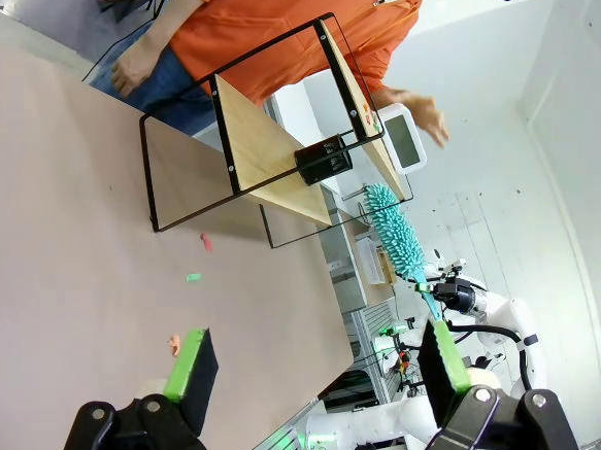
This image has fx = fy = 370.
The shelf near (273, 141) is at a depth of 677 mm.
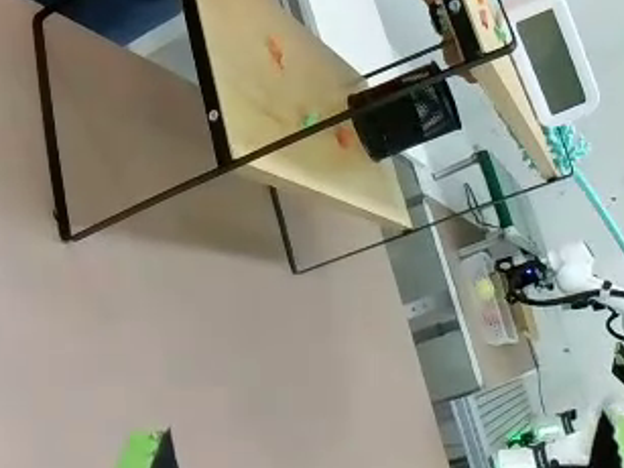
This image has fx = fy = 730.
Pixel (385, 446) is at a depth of 966 mm.
